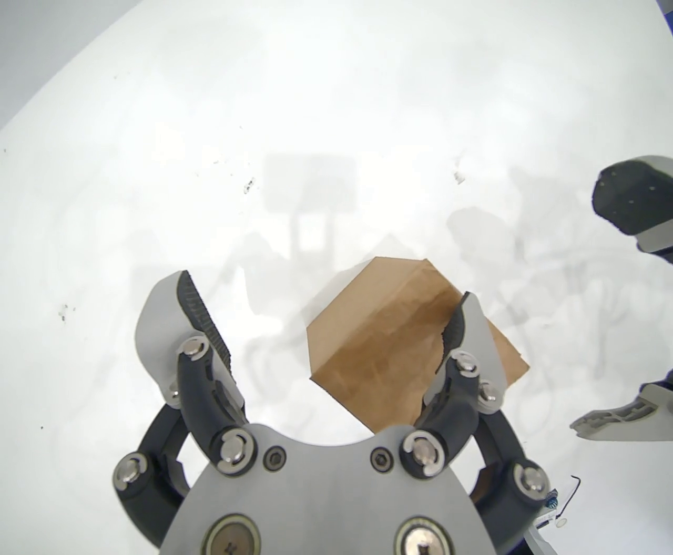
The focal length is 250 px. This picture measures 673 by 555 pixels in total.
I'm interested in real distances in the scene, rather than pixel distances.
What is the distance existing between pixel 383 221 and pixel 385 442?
16.2 cm

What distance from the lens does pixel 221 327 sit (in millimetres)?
196

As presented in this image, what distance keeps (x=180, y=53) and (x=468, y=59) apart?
21.0cm

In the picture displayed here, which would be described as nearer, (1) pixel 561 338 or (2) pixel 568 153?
(2) pixel 568 153

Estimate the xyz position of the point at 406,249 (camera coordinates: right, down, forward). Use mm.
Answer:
(63, -27, 199)

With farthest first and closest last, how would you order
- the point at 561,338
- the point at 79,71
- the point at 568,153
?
1. the point at 561,338
2. the point at 568,153
3. the point at 79,71

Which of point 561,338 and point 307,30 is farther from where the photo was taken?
point 561,338

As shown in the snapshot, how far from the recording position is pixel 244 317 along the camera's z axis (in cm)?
19.7

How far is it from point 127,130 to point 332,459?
0.764ft

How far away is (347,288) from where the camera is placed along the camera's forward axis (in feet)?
0.630

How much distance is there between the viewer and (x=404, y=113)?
0.596 feet

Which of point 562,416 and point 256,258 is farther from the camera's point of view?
point 562,416

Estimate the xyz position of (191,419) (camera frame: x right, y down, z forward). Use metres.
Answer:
(-0.037, 0.036, 0.066)

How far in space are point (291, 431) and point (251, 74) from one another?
0.917ft

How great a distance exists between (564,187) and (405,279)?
0.204 metres

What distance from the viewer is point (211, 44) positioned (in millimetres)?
162

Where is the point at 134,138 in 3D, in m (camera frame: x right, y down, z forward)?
(-0.136, -0.103, 0.168)

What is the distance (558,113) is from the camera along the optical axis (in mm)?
191

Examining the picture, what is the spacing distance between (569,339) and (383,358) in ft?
0.768

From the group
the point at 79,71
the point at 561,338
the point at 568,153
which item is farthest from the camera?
the point at 561,338

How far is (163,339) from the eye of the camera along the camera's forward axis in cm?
8.0

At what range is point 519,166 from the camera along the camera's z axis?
0.196 metres

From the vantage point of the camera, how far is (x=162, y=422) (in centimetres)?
8.0
